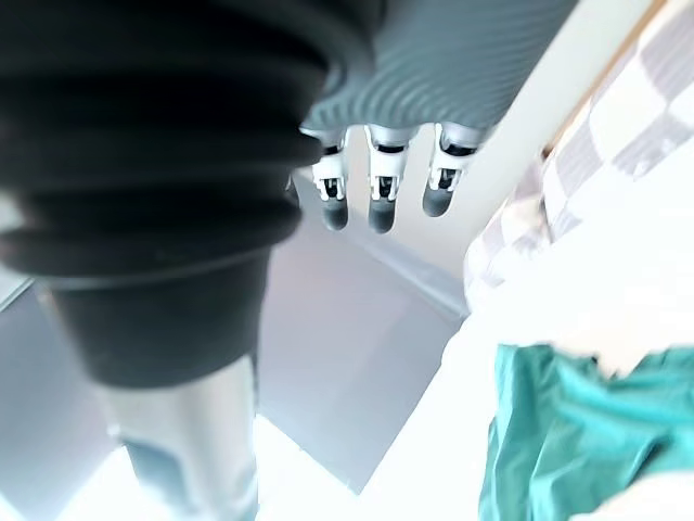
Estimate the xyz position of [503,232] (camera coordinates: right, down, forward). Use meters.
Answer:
(0.550, -0.133, 1.091)

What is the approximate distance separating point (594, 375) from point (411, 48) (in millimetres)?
481

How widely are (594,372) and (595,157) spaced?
0.543 meters

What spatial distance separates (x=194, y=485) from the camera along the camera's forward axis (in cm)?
6.4

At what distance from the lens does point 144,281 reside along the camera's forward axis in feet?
0.170

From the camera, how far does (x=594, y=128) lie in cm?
69.7

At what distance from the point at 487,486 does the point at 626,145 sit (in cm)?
67.6

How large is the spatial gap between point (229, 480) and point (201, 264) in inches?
1.84

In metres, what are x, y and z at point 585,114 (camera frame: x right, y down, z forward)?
(0.537, -0.345, 0.711)

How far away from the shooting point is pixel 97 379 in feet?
0.187

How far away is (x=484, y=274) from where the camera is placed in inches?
50.28

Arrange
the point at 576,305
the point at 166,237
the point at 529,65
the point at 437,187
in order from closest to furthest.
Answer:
1. the point at 166,237
2. the point at 529,65
3. the point at 437,187
4. the point at 576,305

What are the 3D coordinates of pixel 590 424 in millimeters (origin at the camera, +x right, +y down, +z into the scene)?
(281, 169, 363)

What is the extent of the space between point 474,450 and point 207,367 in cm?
71.4

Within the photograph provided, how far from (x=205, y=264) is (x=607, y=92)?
34.91 inches

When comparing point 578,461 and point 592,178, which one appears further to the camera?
point 592,178

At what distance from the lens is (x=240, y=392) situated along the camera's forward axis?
68mm

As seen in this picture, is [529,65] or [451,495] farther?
[451,495]

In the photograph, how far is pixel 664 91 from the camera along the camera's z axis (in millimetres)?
537

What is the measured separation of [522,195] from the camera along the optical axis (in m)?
1.034

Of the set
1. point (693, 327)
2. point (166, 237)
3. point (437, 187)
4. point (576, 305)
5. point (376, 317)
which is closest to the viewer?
point (166, 237)

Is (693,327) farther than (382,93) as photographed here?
Yes

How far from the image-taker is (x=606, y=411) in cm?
35.1
